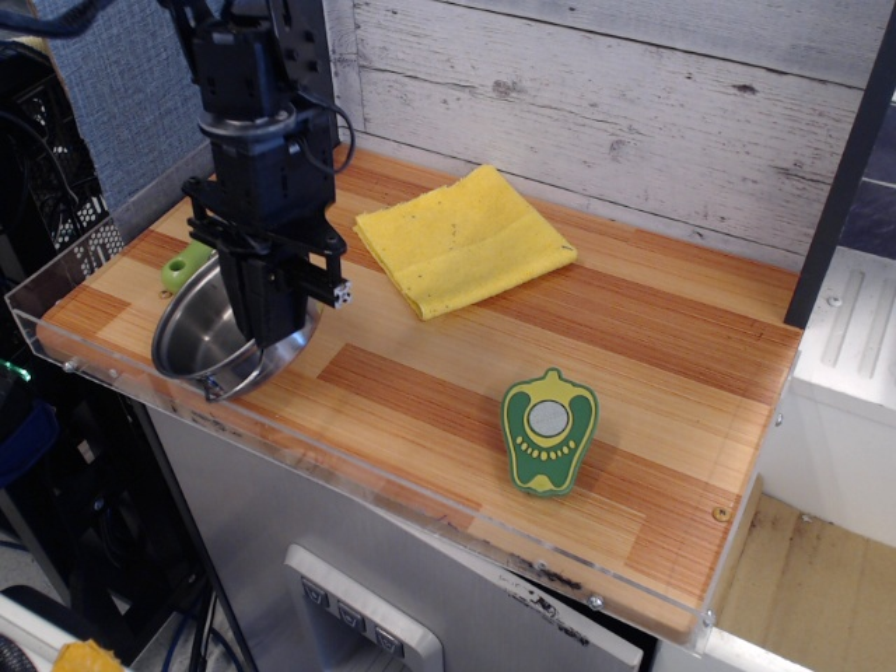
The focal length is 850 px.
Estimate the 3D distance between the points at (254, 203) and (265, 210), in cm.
0.6
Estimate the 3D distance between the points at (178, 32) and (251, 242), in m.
0.098
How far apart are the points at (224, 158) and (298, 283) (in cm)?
6.1
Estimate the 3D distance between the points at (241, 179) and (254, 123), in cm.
2.6
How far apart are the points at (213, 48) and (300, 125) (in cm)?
4.7
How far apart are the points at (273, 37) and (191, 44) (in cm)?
3.4
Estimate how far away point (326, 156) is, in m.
0.377
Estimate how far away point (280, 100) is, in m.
0.350
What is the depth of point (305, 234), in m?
0.360
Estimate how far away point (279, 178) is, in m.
0.360
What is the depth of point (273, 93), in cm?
34.2
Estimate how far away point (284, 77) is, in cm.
34.2
